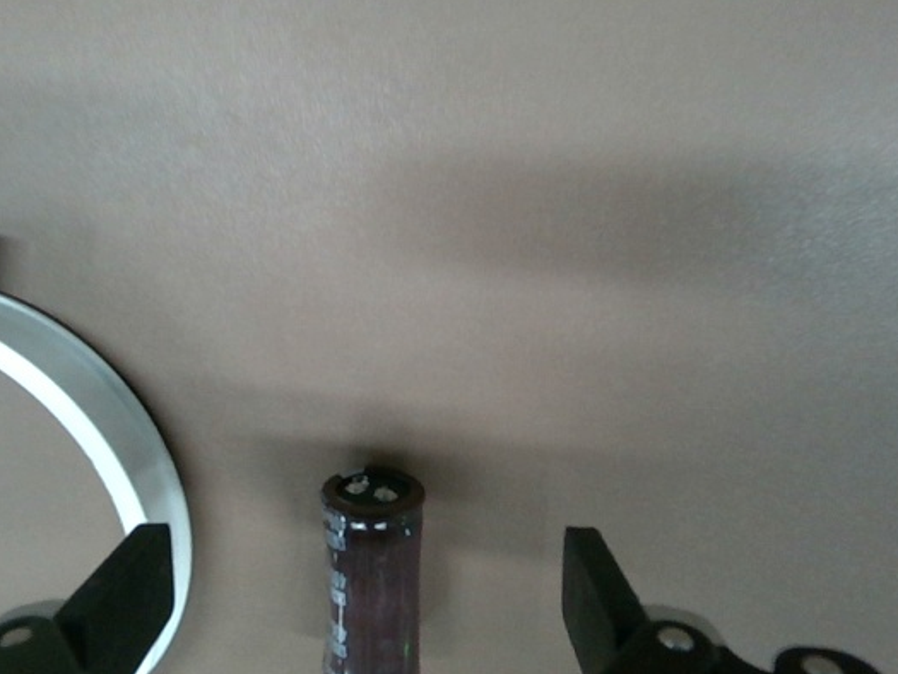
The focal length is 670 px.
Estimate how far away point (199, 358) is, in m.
0.201
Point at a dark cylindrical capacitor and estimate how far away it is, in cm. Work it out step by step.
Pixel: (372, 584)
Edges: (329, 587), (419, 587)
Size in the image = 419 − 329 = 90 px
Real size ≈ 2.5 cm
Distance from the camera = focal length × real size ÷ size in the image = 670 × 2.5 ÷ 90 = 18.6 cm
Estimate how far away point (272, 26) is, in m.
0.179
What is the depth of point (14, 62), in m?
0.189
